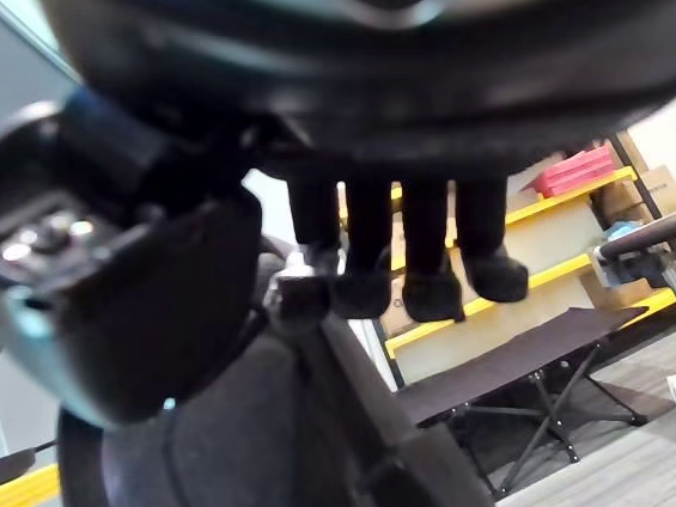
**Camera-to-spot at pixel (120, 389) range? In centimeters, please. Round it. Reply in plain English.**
Estimated at 6 cm.

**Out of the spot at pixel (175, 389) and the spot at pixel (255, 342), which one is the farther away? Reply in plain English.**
the spot at pixel (255, 342)

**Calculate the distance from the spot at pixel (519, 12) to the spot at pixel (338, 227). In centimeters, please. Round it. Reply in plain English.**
approx 8 cm

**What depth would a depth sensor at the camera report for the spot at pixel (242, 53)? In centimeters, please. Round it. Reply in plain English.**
Approximately 5 cm.

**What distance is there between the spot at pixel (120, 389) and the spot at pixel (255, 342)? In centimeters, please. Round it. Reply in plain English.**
Around 4 cm, point to point.

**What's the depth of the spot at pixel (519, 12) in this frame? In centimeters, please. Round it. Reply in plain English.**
The spot at pixel (519, 12) sits about 4 cm away.

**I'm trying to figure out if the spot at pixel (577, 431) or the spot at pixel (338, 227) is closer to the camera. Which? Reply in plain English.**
The spot at pixel (338, 227) sits closer.

